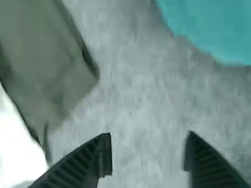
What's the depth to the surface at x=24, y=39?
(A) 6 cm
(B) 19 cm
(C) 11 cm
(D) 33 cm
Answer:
(B)
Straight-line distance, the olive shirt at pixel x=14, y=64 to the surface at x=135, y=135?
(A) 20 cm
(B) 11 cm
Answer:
(B)
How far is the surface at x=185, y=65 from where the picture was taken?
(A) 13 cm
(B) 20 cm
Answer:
(B)
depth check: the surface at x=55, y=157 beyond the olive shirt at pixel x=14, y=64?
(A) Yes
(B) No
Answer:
(A)
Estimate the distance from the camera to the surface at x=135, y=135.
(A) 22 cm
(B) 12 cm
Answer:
(A)
